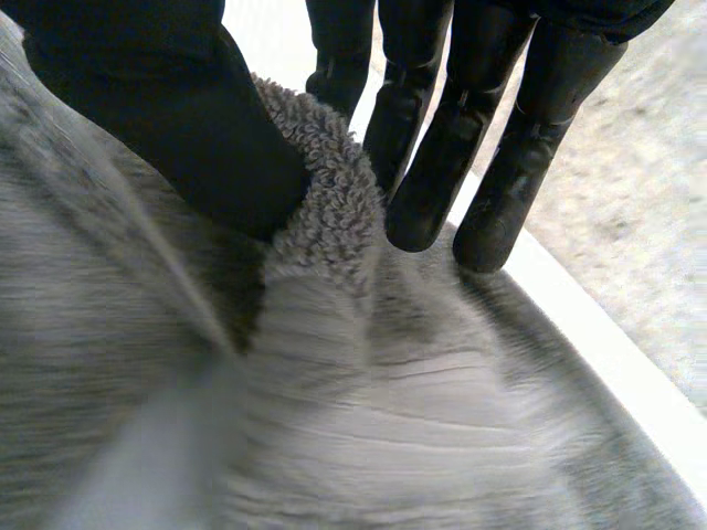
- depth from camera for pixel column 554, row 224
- Approximately 19.9in.
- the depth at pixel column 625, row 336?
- Approximately 18.5in.
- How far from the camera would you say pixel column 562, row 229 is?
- Approximately 19.7in.
